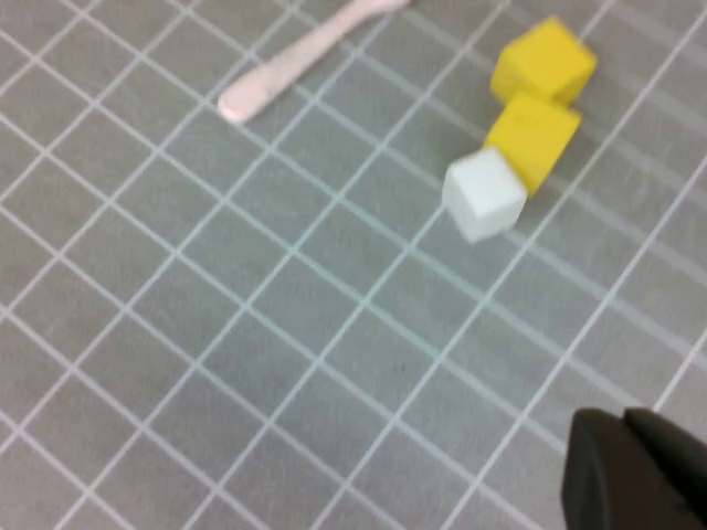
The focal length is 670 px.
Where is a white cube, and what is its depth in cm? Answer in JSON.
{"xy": [484, 195], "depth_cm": 33.5}
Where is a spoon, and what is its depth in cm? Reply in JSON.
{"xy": [256, 88], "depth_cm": 38.3}
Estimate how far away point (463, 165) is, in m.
0.339
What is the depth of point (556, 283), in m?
0.365
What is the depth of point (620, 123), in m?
0.395
